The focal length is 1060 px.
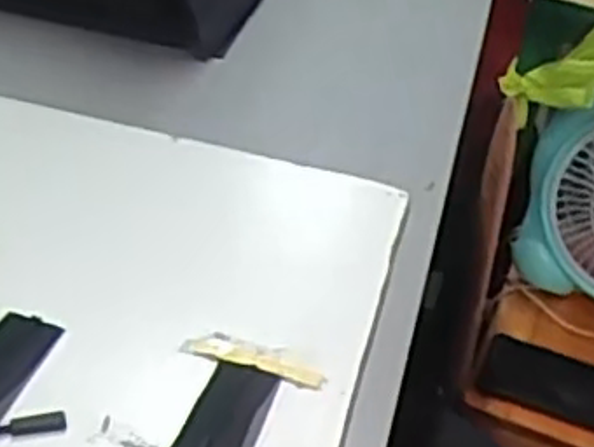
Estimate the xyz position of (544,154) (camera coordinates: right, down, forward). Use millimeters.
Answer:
(243, -68, 1043)

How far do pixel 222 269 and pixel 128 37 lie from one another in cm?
20.7

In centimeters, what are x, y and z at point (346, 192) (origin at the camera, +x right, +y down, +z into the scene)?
(3.0, -1.9, 64.8)

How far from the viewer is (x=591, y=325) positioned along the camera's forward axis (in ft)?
3.406

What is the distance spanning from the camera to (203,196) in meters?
0.647

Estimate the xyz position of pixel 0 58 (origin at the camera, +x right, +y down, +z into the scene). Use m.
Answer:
(-0.227, -0.126, 0.816)

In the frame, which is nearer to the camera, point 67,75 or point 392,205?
point 392,205

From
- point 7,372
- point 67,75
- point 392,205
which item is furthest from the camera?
point 67,75

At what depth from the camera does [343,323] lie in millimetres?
696

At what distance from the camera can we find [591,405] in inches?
37.52

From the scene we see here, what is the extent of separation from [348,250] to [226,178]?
0.091 metres

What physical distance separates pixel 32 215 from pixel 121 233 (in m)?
0.054

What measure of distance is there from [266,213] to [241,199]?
0.060ft

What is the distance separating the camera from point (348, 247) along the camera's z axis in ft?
2.195

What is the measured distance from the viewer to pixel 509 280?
3.566 feet

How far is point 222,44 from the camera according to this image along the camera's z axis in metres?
0.787

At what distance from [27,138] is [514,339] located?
1.775ft

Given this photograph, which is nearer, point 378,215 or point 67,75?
point 378,215

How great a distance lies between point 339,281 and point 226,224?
8.4cm

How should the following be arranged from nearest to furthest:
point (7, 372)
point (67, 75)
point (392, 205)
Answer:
point (7, 372), point (392, 205), point (67, 75)

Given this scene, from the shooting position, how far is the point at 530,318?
3.440 ft

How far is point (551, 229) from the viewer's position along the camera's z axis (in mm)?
1056
